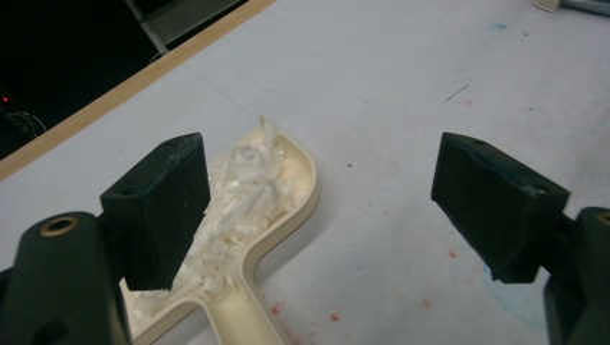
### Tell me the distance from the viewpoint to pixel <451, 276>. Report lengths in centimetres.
15.7 cm

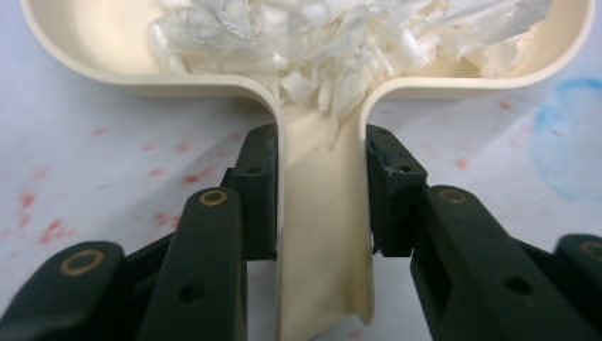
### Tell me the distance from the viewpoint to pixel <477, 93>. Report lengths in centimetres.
9.9 cm

